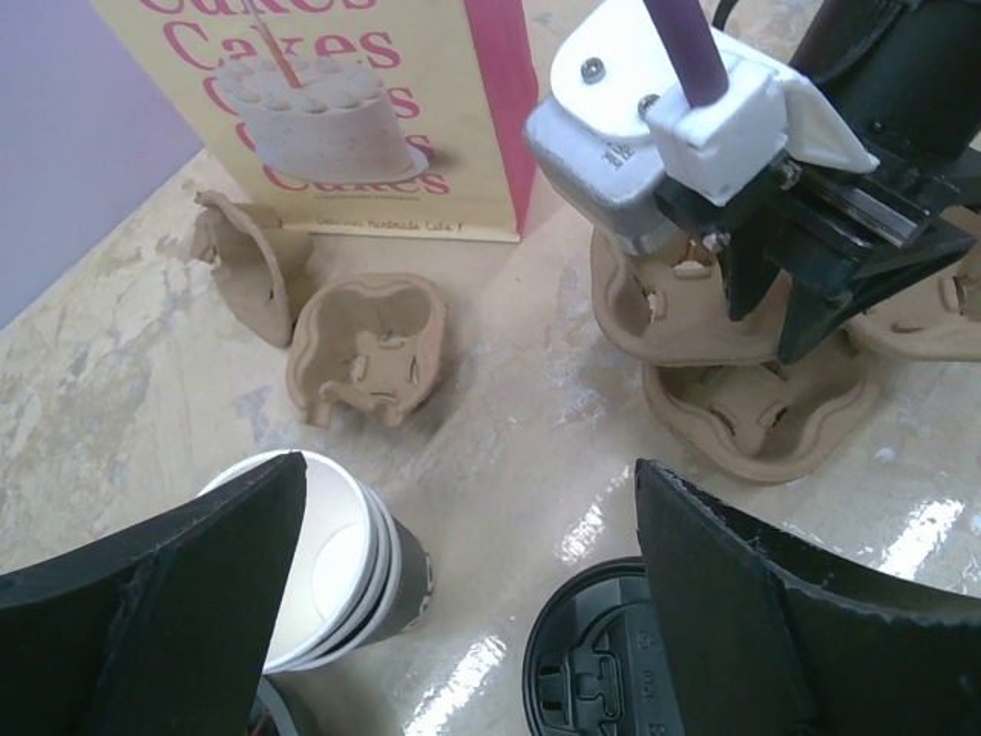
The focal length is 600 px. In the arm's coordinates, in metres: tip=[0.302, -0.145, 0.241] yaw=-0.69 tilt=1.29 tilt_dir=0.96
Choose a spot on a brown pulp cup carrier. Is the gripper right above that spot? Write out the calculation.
Brown pulp cup carrier: pixel (365, 351)
Going straight down, the gripper lands at: (572, 576)
Gap right in the image ≈ -0.141 m
Gap up in the image ≈ 0.157 m
Image right, in the arm's axes = (cos(yaw), sin(yaw)) = (cos(-0.69), sin(-0.69)) = (0.771, -0.637)
Image up, in the arm's axes = (-sin(yaw), cos(yaw)) = (0.637, 0.771)
Move = gap right * image right + gap up * image up = -0.141 * (0.771, -0.637) + 0.157 * (0.637, 0.771) = (-0.009, 0.211) m
New position = tip + move = (0.302, -0.145) + (-0.009, 0.211) = (0.293, 0.066) m
Length of the move = sqrt((-0.009)^2 + 0.211^2) = 0.211 m
Lined up (within 0.02 m)? 0.211 >= 0.02, so no
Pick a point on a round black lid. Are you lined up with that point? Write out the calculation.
Round black lid: pixel (598, 675)
Going straight down, the gripper lands at: (572, 576)
Gap right in the image ≈ 0.021 m
Gap up in the image ≈ -0.049 m
Image right, in the arm's axes = (cos(yaw), sin(yaw)) = (cos(-0.69), sin(-0.69)) = (0.771, -0.637)
Image up, in the arm's axes = (-sin(yaw), cos(yaw)) = (0.637, 0.771)
Move = gap right * image right + gap up * image up = 0.021 * (0.771, -0.637) + (-0.049) * (0.637, 0.771) = (-0.015, -0.051) m
New position = tip + move = (0.302, -0.145) + (-0.015, -0.051) = (0.287, -0.196) m
Length of the move = sqrt((-0.015)^2 + (-0.051)^2) = 0.053 m
Lined up (within 0.02 m)? 0.053 >= 0.02, so no
